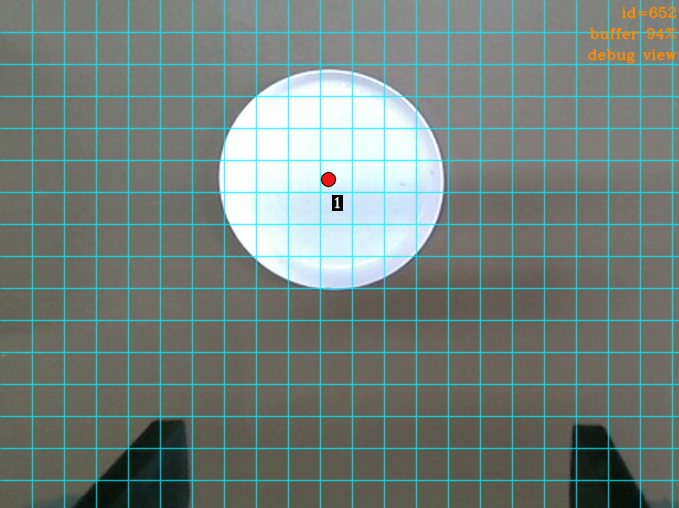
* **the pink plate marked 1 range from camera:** 55.8 centimeters
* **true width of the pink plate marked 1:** 18.6 centimeters
